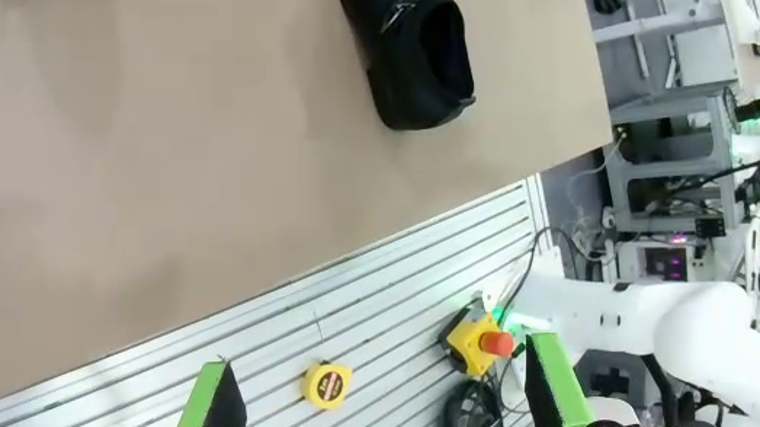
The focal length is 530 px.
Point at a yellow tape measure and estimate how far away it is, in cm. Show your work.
Location: (324, 385)
Edge pixels: (319, 408), (331, 364)
Apparent size = sqrt((331 - 319)**2 + (408 - 364)**2) = 46 px
Real size ~ 5.9 cm
Depth = focal length * real size / apparent size = 530 * 5.9 / 46 = 68.0 cm
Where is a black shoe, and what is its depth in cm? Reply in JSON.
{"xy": [406, 21], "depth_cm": 48.7}
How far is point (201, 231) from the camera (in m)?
0.443
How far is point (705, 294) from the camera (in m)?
0.655
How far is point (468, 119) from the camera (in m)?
0.654
